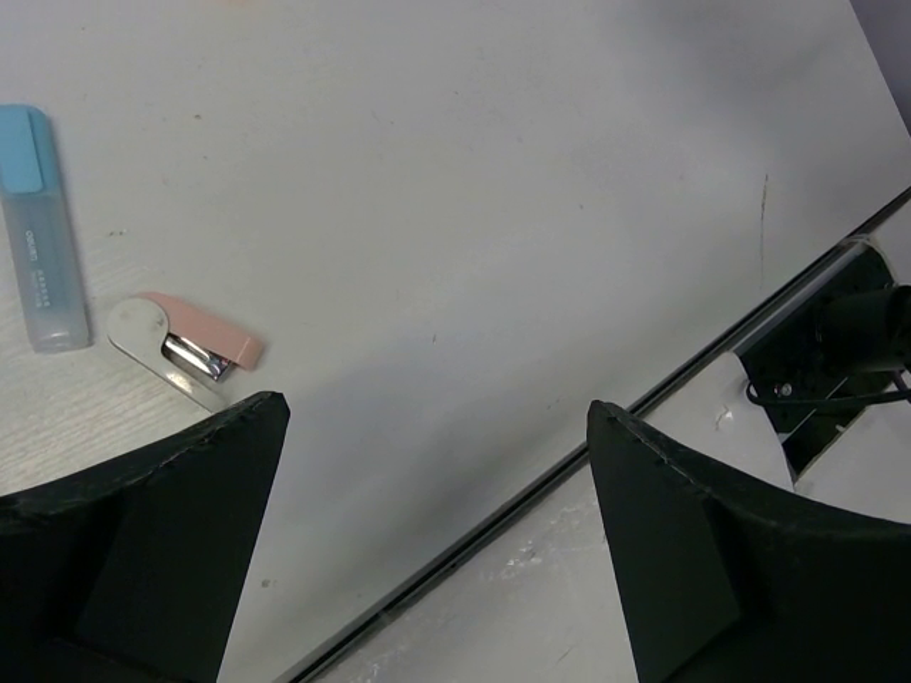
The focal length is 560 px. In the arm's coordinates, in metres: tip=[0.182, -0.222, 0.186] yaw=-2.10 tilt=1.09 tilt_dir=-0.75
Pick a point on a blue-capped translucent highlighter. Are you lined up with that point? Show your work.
Blue-capped translucent highlighter: at (39, 231)
Going straight down, the gripper lands at: (321, 423)
Offset right in the image ≈ -0.136 m
Offset up in the image ≈ 0.085 m
Image right, in the arm's axes = (cos(yaw), sin(yaw)) = (cos(-2.10), sin(-2.10)) = (-0.505, -0.863)
Image up, in the arm's axes = (-sin(yaw), cos(yaw)) = (0.863, -0.505)
Move = offset right * image right + offset up * image up = -0.136 * (-0.505, -0.863) + 0.085 * (0.863, -0.505) = (0.142, 0.074) m
Target = tip + move = (0.182, -0.222) + (0.142, 0.074) = (0.324, -0.148) m
Length of the move = sqrt(0.142^2 + 0.074^2) = 0.160 m
Lined up (within 0.02 m)? 0.160 >= 0.02, so no
